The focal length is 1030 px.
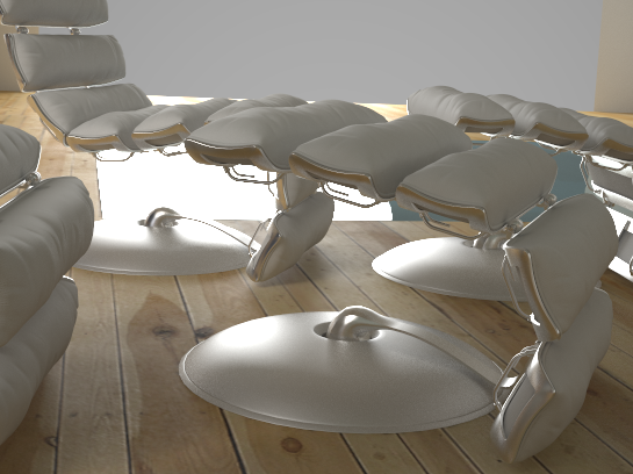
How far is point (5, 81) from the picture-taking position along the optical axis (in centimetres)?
758

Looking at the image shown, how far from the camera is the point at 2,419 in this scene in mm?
1241

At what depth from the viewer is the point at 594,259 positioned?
1457 millimetres

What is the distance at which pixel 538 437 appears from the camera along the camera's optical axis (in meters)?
1.35

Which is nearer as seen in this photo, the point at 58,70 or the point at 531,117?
the point at 531,117

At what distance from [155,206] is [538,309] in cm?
202

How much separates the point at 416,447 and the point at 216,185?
2.30 metres

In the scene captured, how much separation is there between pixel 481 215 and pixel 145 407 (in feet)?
1.90

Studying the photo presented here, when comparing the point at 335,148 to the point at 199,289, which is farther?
the point at 199,289

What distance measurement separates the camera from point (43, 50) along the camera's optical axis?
2316 mm

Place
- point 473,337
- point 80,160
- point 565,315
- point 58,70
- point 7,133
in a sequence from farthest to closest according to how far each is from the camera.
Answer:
1. point 80,160
2. point 58,70
3. point 473,337
4. point 7,133
5. point 565,315

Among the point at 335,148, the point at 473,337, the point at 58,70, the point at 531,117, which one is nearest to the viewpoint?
the point at 335,148

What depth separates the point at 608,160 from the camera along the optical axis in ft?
8.20

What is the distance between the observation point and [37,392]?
157 centimetres

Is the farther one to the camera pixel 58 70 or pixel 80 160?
pixel 80 160

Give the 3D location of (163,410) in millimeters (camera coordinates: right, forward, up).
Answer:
(-223, 1525, -251)

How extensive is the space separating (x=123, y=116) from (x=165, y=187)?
1.19m

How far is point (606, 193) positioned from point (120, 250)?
122cm

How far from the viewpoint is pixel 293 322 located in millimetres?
1784

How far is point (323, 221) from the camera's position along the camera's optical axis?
8.39 feet

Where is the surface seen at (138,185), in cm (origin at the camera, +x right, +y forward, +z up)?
(-61, 355, 18)

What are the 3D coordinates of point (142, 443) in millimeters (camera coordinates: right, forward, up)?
(-233, 1407, -274)

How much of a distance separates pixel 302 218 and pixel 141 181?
1.36 m
